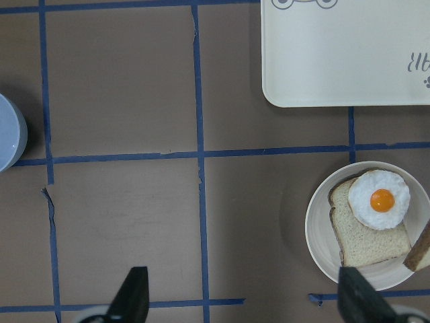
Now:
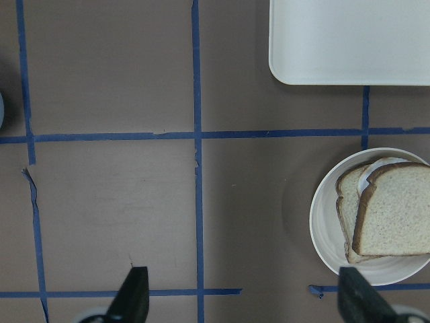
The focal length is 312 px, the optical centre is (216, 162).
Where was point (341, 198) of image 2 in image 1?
[334, 208]
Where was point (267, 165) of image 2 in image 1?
[264, 180]
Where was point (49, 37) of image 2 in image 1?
[68, 71]
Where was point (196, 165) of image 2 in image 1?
[200, 182]
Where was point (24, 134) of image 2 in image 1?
[44, 157]
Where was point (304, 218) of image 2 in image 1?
[300, 229]
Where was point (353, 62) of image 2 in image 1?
[337, 87]
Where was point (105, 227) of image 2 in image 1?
[116, 241]
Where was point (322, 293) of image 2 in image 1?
[321, 300]
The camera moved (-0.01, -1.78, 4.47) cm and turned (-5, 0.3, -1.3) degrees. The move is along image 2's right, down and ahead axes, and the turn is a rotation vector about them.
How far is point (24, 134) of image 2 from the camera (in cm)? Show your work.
In image 1: (44, 157)
Lens distortion: small
With the camera's turn undone = (44, 157) rotated by (5, -0.3, 1.3) degrees = (41, 126)
Parallax in x = 41 - 24 = 17 px
Pixels from centre = 41 - 216 = -175 px
Depth = (focal length * move right - pixels from centre * move ahead) / parallax = (312 * (-0.01) - (-175) * 4.47) / 17 = (-3.12 - (-782.25)) / 17 = 779.13 / 17 = 45.8 cm
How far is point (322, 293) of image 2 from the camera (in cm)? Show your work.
In image 1: (321, 300)
Lens distortion: small
With the camera's turn undone = (321, 300) rotated by (5, -0.3, 1.3) degrees = (313, 271)
Parallax in y = 271 - 293 = -22 px
Pixels from centre = 271 - 162 = 109 px
Depth = (focal length * move down - pixels from centre * move ahead) / parallax = (312 * (-1.78) - 109 * 4.47) / (-22) = (-555.36 - 487.23) / (-22) = -1042.59 / (-22) = 47.4 cm
